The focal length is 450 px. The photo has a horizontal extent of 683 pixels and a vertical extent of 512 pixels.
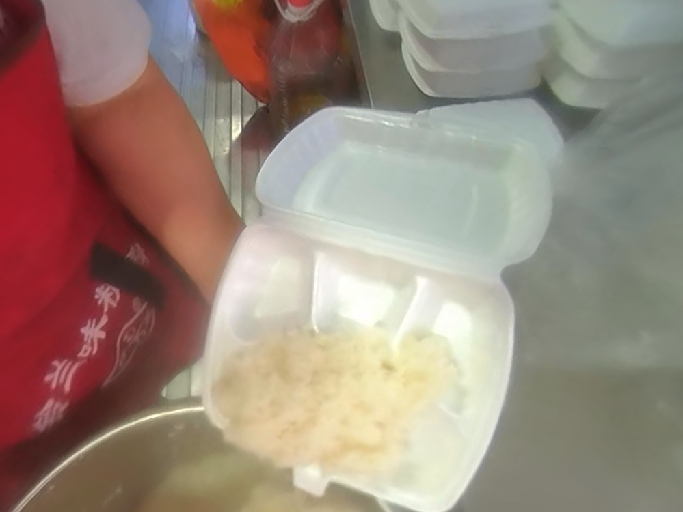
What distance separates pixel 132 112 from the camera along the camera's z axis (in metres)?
0.328

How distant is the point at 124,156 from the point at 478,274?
277 mm

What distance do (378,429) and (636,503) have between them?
15.70 inches

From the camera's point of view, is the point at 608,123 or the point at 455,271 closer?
the point at 455,271

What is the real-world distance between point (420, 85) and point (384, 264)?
55.4 cm

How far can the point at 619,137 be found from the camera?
0.529 metres

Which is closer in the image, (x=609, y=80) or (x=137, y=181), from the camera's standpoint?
(x=137, y=181)

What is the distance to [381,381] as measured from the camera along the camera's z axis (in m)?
0.304

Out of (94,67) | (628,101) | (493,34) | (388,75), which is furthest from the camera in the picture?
(388,75)

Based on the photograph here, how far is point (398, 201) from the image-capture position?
0.465 m

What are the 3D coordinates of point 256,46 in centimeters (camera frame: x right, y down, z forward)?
(-28.8, -70.4, 148.8)

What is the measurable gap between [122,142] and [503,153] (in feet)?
1.055

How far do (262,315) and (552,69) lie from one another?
2.059 ft

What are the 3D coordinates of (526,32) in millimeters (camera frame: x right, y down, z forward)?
(261, -320, 661)

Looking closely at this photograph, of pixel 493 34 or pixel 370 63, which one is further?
pixel 370 63

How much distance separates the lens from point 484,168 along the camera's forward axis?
415 millimetres

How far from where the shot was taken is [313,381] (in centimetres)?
30.5

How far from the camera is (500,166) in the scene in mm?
407

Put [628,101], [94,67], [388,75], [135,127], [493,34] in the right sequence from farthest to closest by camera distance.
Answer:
[388,75], [493,34], [628,101], [135,127], [94,67]

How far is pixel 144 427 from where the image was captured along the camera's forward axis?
17.84 inches

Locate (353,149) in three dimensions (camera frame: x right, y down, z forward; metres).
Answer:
(0.010, -0.108, 0.454)

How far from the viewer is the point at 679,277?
0.448 metres

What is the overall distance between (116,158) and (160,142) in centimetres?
4.0
